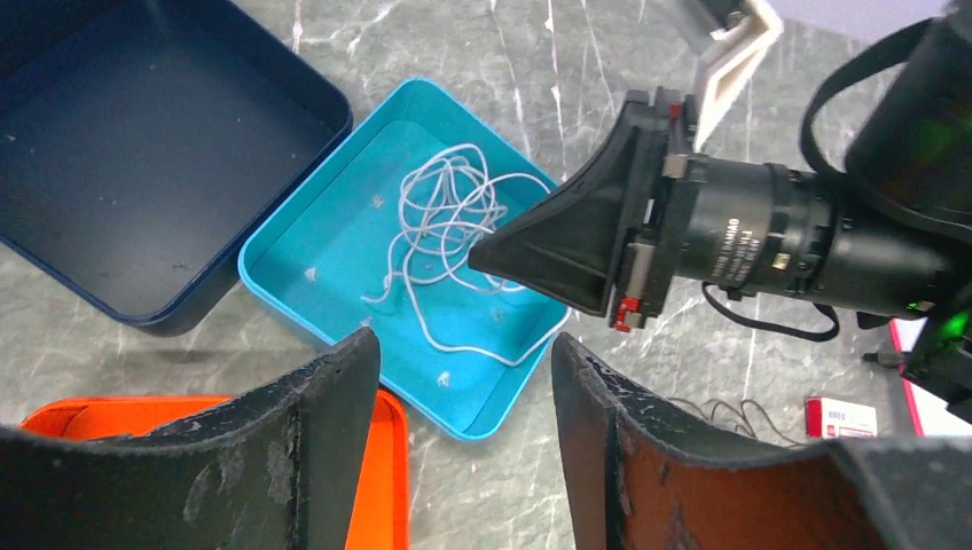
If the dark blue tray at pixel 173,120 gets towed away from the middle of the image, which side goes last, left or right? right
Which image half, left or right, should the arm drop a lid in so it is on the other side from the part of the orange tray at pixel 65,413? right
